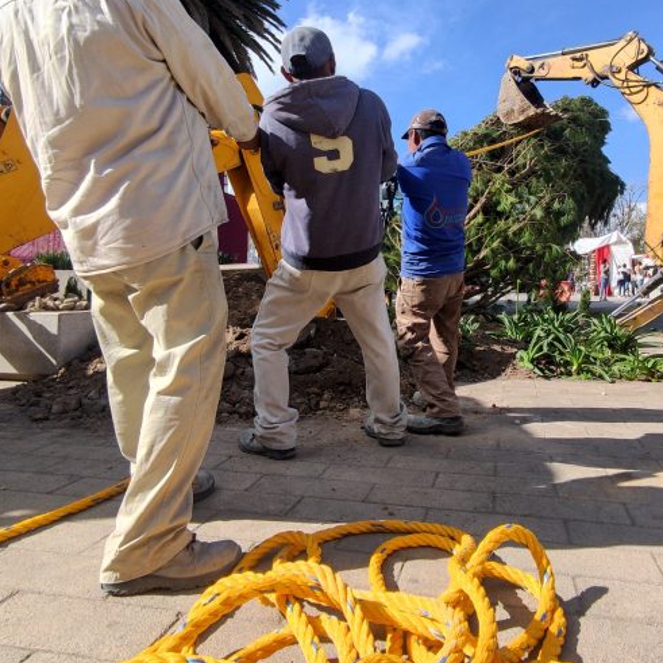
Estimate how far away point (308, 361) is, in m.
3.88
